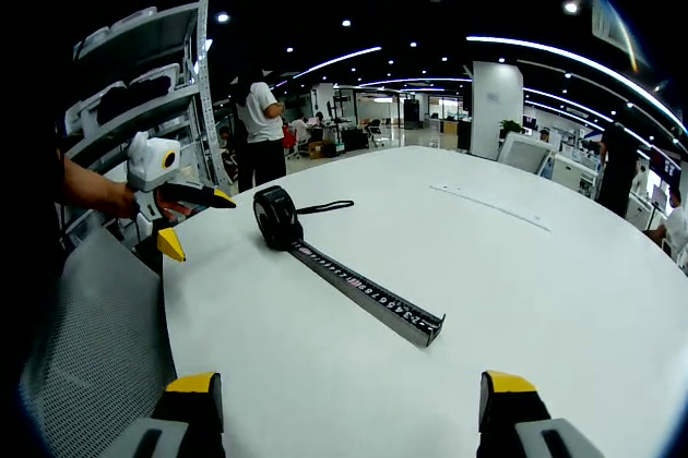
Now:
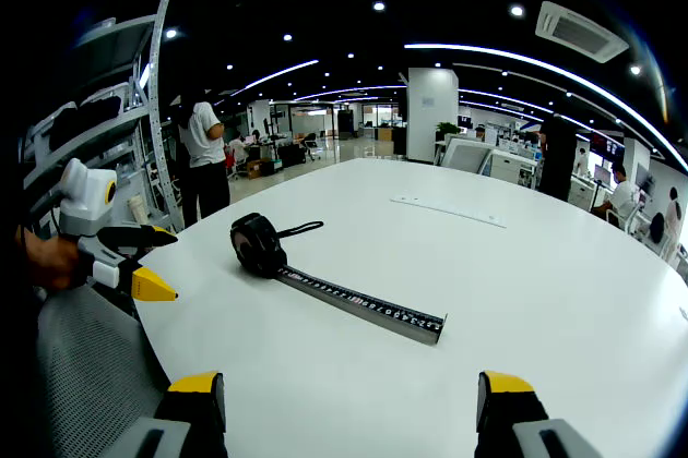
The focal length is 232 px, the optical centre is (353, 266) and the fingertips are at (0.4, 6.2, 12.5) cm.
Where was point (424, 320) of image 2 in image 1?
[419, 316]
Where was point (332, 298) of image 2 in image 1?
[333, 277]
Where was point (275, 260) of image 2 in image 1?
[290, 233]
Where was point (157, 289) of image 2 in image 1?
[171, 250]
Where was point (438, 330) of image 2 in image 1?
[431, 331]
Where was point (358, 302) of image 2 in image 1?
[356, 285]
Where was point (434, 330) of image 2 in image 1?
[426, 330]
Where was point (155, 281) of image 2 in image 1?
[171, 243]
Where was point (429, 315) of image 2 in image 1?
[426, 312]
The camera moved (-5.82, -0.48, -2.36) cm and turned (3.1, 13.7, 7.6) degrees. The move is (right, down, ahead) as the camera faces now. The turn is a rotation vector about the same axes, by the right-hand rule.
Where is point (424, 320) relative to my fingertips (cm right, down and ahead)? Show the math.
Same point in image 1: (419, 316)
Lens distortion: small
Corrected for the turn = (419, 316) rotated by (-3.1, -13.7, -7.6) degrees = (369, 322)
Disparity in x = 369 - 424 = -55 px
Pixels from centre = 369 - 353 = 16 px
Depth = (focal length * move right - pixels from centre * move ahead) / disparity = (232 * (-5.82) - 16 * (-2.36)) / (-55) = (-1350.24 - (-37.76)) / (-55) = -1312.48 / (-55) = 23.9 cm
Right of the camera ~ 7.7 cm
Down from the camera ~ 5.8 cm
From the fingertips = (right, down, depth) - fingertips = (7.7, 5.8, 23.9) - (0.4, 6.2, 12.5) = (7.3, -0.4, 11.4) cm
Is that point where the fingertips would close? no
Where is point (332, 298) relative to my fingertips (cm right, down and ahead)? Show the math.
Same point in image 1: (333, 277)
Lens distortion: small
Corrected for the turn = (333, 277) rotated by (-3.1, -13.7, -7.6) degrees = (277, 297)
Disparity in x = 277 - 332 = -55 px
Pixels from centre = 277 - 353 = -76 px
Depth = (focal length * move right - pixels from centre * move ahead) / disparity = (232 * (-5.82) - (-76) * (-2.36)) / (-55) = (-1350.24 - 179.36) / (-55) = -1529.6 / (-55) = 27.8 cm
Right of the camera = (x - centre x) * depth / focal length = (332 - 353) * 27.8 / 232 = -2.5 cm
Down from the camera = (y - centre y) * depth / focal length = (298 - 266) * 27.8 / 232 = 3.8 cm
From the fingertips = (right, down, depth) - fingertips = (-2.5, 3.8, 27.8) - (0.4, 6.2, 12.5) = (-2.9, -2.4, 15.3) cm
Is that point where the fingertips would close? no
